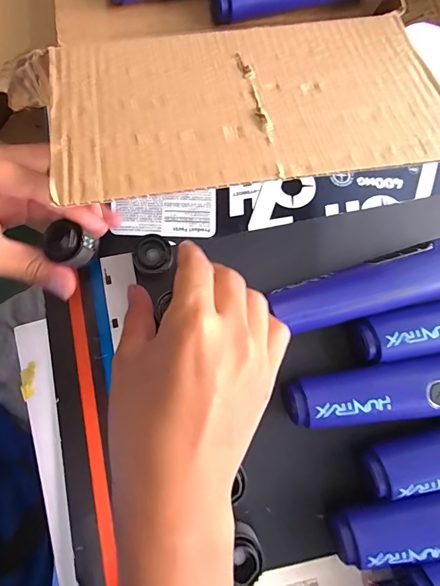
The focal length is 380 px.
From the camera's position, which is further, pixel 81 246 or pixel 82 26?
pixel 82 26

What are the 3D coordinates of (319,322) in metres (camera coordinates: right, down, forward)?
(0.067, 0.017, 0.281)

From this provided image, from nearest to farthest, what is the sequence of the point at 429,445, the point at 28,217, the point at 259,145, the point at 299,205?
the point at 259,145
the point at 28,217
the point at 429,445
the point at 299,205

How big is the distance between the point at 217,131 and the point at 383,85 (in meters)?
0.116

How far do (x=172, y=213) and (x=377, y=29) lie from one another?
19.6 cm

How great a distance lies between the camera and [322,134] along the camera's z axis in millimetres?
221

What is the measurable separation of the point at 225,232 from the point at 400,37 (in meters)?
0.182

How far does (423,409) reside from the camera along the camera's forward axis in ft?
0.920

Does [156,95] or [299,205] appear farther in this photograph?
[299,205]

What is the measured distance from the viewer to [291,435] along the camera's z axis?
0.309 m

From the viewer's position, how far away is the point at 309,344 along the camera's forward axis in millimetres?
306

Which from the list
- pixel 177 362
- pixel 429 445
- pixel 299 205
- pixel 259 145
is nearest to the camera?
pixel 177 362

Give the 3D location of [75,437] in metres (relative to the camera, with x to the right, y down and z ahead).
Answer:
(-0.102, 0.098, 0.273)

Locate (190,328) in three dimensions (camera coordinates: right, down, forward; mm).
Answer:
(-15, 15, 186)

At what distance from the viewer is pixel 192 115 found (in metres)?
0.215

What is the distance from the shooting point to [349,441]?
303mm

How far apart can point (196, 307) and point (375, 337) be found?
15.1cm

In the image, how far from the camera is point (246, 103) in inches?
8.85

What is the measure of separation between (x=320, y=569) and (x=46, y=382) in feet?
0.728

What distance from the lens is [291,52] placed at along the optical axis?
24.3 centimetres

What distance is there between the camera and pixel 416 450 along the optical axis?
281mm

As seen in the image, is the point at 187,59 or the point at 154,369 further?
the point at 187,59

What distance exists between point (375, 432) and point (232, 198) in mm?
198
